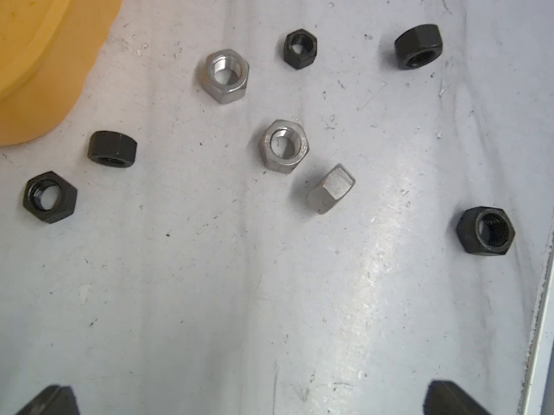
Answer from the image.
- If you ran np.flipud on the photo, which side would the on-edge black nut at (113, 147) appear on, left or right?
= left
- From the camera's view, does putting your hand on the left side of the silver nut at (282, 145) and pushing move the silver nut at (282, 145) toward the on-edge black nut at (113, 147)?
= no
